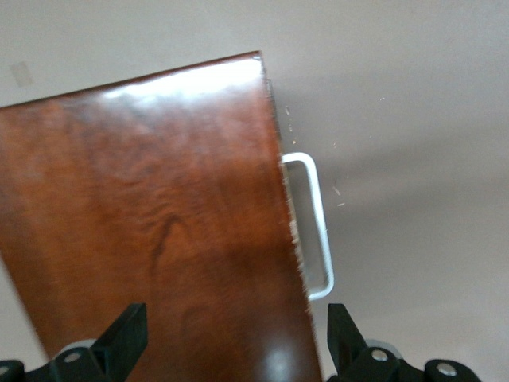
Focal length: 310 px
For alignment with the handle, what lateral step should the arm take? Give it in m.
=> Best guess: 0.066 m right.
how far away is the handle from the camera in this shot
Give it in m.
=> The handle sits about 0.461 m away.
